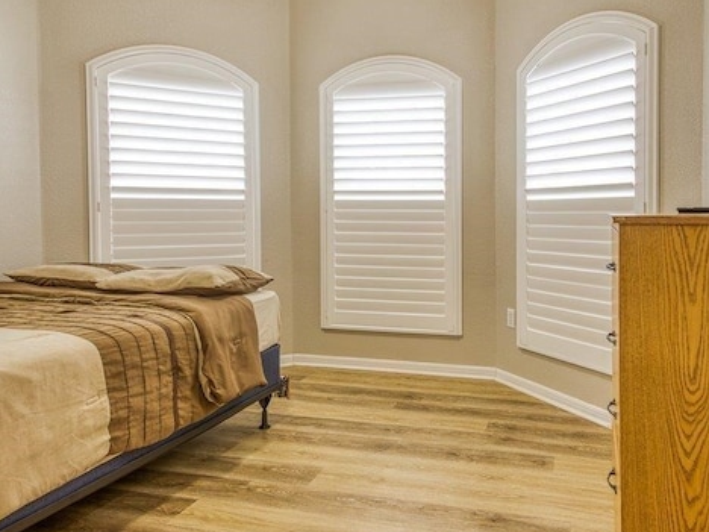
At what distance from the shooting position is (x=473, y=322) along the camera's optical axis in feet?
16.2

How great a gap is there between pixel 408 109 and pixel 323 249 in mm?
1077

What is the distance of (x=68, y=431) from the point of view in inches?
87.2

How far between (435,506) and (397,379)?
2.12m

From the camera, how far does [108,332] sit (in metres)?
2.53

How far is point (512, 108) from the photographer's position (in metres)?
4.62

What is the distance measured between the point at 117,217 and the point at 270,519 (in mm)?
2496

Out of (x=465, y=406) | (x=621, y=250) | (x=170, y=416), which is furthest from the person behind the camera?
(x=465, y=406)

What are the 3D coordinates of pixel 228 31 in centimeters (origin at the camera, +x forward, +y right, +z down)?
(489, -82, -151)

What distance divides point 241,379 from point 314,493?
62cm

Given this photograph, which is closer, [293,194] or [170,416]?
[170,416]

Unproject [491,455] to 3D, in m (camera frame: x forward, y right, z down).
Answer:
(3.38, 0.60, 0.84)

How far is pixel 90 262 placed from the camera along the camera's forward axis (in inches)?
166

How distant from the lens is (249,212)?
5008 mm

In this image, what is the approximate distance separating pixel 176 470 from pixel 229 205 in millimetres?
2167

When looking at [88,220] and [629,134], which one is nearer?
[629,134]

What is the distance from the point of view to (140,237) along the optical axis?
15.1 feet

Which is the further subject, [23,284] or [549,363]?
[549,363]

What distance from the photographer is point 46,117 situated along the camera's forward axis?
4329 mm

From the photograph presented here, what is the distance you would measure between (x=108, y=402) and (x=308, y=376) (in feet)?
8.47

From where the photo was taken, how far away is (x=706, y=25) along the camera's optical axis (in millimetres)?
3390

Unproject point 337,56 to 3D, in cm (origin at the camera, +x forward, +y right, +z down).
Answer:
(508, -12, -139)

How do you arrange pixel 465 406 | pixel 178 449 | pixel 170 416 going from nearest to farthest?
1. pixel 170 416
2. pixel 178 449
3. pixel 465 406
